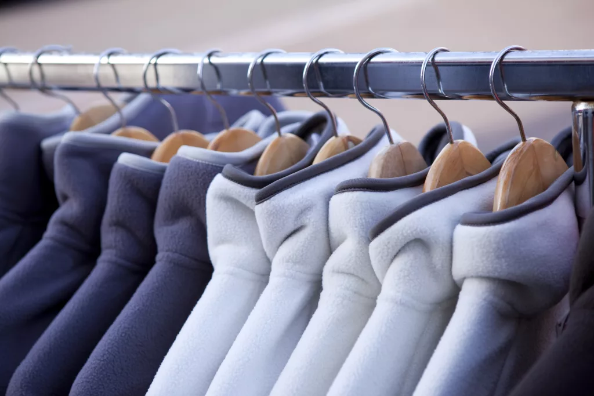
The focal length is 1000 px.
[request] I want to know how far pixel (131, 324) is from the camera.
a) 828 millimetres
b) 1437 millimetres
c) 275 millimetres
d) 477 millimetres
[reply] a
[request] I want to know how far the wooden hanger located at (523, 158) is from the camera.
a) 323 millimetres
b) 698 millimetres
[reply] b
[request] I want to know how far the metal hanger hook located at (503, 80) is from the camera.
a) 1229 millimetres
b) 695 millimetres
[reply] b
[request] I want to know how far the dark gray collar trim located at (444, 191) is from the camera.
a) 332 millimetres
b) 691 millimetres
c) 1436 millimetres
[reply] b
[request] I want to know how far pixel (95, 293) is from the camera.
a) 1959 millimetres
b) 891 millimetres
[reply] b
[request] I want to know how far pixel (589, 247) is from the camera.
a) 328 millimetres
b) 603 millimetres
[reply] b
